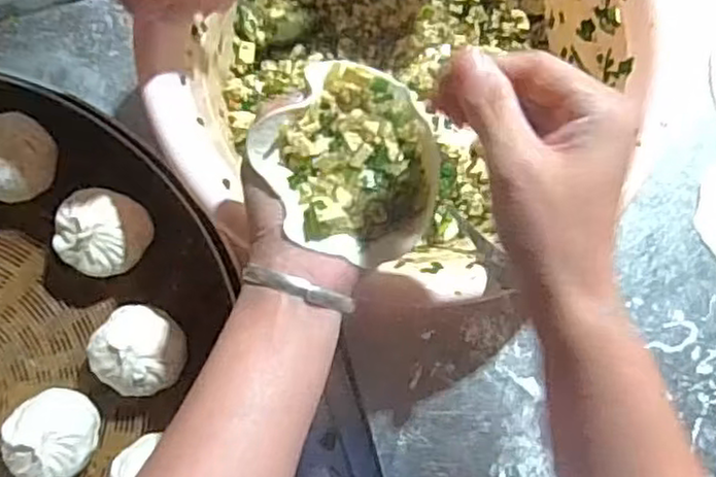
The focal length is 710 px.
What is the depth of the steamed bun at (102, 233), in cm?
53.0
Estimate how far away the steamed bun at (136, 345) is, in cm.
52.5
